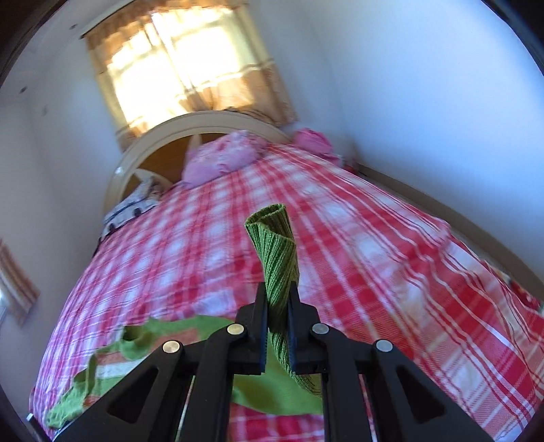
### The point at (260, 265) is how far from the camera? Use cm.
Around 45 cm.

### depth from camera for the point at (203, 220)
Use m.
The point at (203, 220) sits about 0.76 m away.

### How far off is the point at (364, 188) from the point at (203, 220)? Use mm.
Best guess: 582 mm.

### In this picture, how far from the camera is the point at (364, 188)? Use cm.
The camera is 61 cm from the point at (364, 188).

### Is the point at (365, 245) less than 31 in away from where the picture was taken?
Yes

